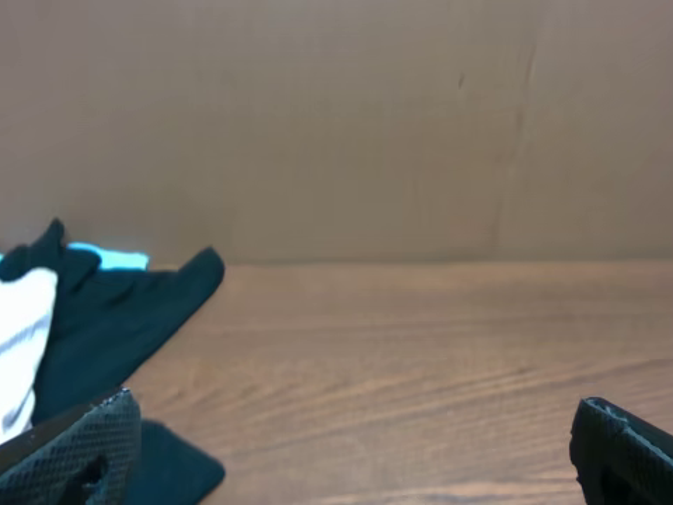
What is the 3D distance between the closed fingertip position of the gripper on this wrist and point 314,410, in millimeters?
305

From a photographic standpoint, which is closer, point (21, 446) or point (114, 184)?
point (21, 446)

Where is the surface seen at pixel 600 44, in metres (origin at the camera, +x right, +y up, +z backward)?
(0.359, 0.283, -0.596)

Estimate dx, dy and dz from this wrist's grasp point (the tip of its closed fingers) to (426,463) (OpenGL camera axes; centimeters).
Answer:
(6.4, -12.4, -24.2)

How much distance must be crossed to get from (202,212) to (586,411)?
0.56 metres

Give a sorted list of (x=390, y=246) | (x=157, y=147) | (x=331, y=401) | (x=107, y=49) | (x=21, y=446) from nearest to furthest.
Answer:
1. (x=21, y=446)
2. (x=331, y=401)
3. (x=107, y=49)
4. (x=157, y=147)
5. (x=390, y=246)

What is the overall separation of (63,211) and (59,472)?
1.903 ft

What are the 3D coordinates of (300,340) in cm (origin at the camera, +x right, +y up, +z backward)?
(-3.7, -9.1, -47.6)

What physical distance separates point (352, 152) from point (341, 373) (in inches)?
11.72

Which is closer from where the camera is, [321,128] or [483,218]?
[321,128]

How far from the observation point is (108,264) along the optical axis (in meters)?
0.57

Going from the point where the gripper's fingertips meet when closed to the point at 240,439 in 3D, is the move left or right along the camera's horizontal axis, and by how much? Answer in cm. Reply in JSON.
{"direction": "left", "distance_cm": 7.7}

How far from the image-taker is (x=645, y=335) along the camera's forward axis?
1.696 feet

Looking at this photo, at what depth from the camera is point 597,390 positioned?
16.63 inches

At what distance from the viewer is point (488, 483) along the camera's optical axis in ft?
1.06

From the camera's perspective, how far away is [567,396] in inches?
16.22

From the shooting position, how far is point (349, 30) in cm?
53.5

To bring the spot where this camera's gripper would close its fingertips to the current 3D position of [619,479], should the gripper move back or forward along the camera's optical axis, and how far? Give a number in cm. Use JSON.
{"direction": "back", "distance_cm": 1.7}

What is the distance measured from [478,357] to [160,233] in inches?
16.55

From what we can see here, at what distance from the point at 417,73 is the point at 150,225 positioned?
0.39 metres

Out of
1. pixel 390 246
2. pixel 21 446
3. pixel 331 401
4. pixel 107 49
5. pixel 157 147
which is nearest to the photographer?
pixel 21 446

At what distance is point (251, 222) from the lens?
0.61 m

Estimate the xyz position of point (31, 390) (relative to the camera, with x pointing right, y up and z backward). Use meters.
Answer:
(-0.221, -0.100, -0.339)

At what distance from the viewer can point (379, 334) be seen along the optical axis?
1.615 ft

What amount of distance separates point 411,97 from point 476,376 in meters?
0.35

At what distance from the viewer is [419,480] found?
0.32m

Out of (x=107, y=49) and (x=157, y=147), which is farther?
(x=157, y=147)
